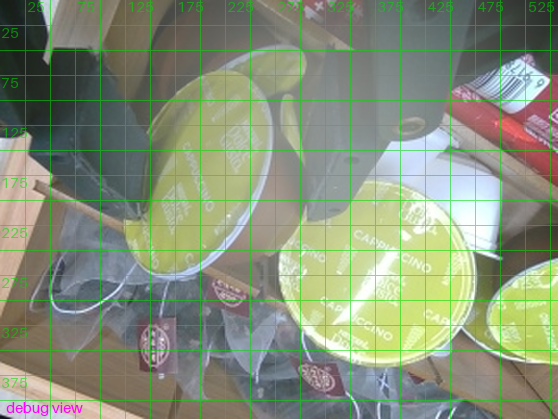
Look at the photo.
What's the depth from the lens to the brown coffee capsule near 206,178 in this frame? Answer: Approximately 8.5 centimetres
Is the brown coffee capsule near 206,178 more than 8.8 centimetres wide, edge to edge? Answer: No
